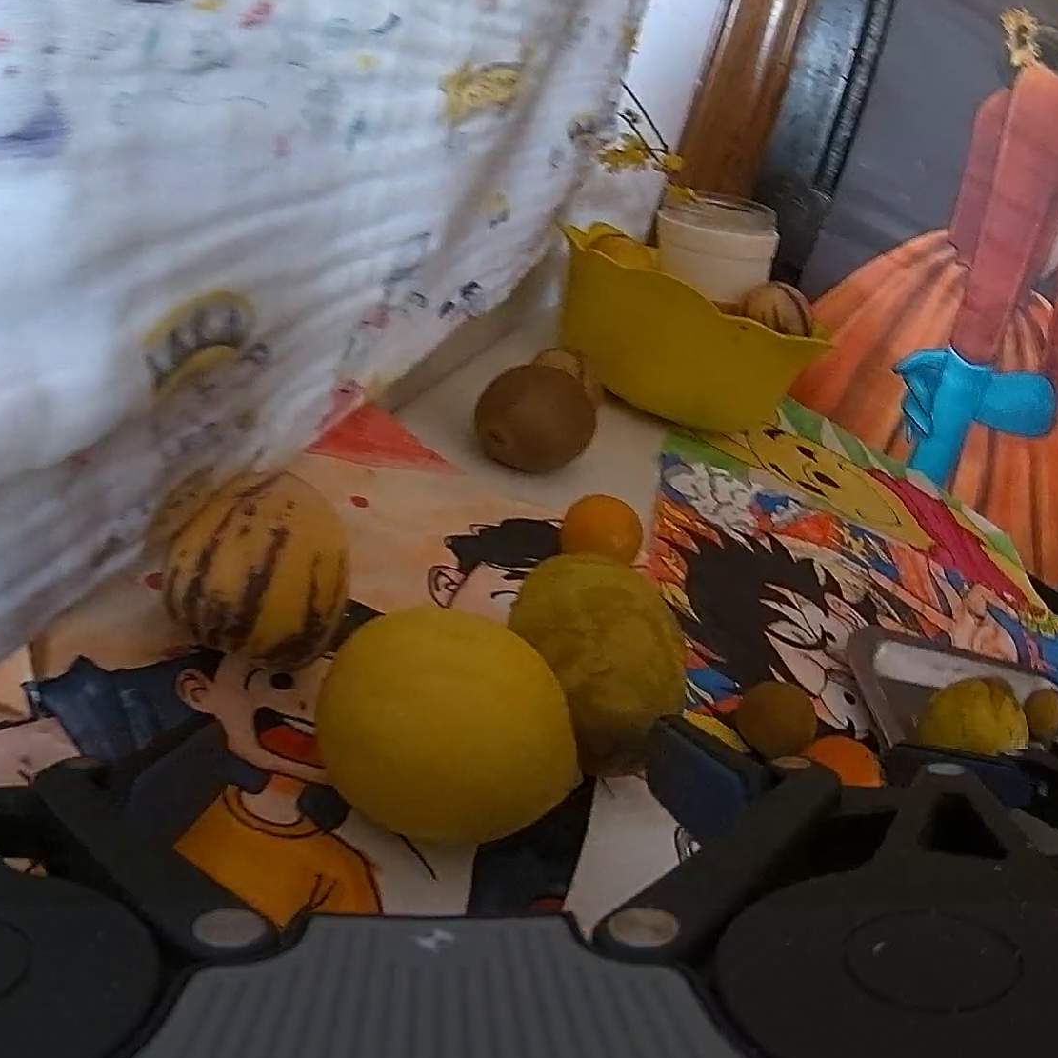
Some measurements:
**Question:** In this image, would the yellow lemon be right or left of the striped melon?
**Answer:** right

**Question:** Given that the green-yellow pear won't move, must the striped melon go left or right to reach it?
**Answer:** right

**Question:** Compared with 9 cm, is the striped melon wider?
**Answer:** no

